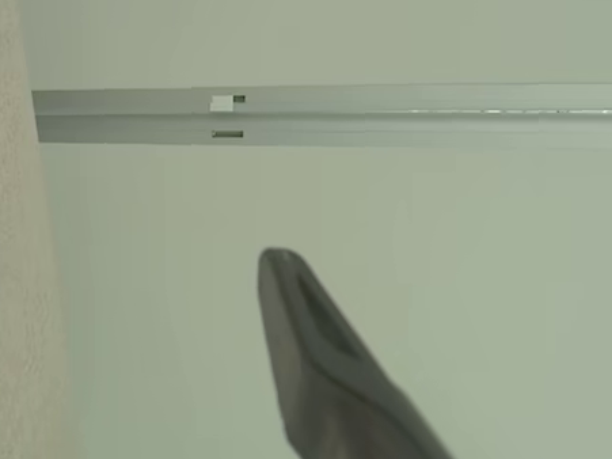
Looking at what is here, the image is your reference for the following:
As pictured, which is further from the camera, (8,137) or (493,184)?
(493,184)

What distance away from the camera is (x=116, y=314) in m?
0.856

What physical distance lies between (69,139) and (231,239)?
0.230m

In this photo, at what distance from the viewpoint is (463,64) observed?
28.85 inches

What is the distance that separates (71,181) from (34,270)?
41.2cm

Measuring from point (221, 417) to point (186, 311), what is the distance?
0.191 m

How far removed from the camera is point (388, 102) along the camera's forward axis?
74.8cm

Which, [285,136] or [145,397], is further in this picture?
[145,397]

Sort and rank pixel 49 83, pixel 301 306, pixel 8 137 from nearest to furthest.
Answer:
pixel 301 306, pixel 8 137, pixel 49 83

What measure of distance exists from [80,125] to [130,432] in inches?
19.24

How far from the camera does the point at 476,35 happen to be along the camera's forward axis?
2.362ft

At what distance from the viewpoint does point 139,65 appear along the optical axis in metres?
0.691

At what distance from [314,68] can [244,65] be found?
70mm

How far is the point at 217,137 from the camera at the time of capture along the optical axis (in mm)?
748

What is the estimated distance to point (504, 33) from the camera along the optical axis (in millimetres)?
722

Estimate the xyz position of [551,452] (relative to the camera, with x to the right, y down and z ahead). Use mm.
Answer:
(320, 302, 1016)

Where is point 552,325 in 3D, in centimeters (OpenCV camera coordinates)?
(28.6, 11.6, 91.1)

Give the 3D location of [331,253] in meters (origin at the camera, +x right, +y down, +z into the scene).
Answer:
(0.028, 0.028, 0.837)

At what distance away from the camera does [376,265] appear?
2.788 feet

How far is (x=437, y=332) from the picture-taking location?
0.905 m

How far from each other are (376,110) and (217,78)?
171mm

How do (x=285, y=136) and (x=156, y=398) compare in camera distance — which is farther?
(x=156, y=398)

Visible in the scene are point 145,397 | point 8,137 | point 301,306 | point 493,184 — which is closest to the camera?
point 301,306
